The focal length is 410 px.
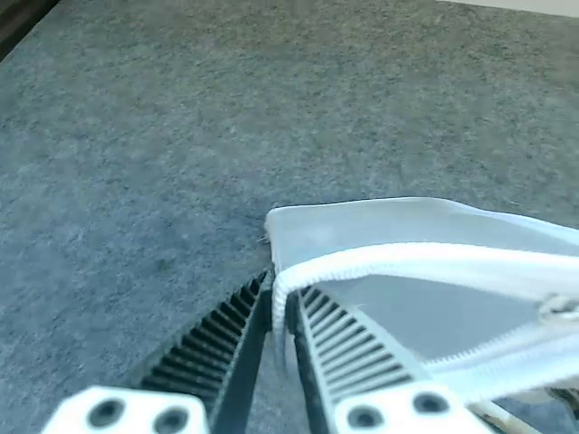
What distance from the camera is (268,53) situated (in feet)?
1.307

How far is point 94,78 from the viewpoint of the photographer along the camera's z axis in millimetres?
397

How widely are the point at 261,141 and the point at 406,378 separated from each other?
287mm

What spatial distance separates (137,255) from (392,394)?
26.2cm

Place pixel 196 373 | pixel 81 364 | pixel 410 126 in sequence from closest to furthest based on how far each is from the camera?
pixel 196 373 → pixel 81 364 → pixel 410 126

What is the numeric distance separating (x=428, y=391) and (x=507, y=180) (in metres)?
0.284

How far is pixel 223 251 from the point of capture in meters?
0.298

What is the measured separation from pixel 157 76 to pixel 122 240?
17.5 centimetres

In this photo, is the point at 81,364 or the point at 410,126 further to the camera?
the point at 410,126

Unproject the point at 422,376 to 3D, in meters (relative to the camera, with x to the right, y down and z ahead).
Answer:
(0.026, 0.031, 0.081)

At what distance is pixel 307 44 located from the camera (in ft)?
1.316

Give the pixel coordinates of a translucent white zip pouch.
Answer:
(424,262)

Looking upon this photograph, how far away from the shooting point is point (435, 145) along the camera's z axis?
33.4 cm

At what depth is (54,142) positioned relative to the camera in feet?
1.181

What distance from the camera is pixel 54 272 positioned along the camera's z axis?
299 millimetres

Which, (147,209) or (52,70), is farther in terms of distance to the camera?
(52,70)

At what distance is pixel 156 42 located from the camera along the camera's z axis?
41.6 centimetres

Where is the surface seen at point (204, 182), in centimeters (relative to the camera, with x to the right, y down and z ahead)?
(-7.1, -3.2, 33.0)
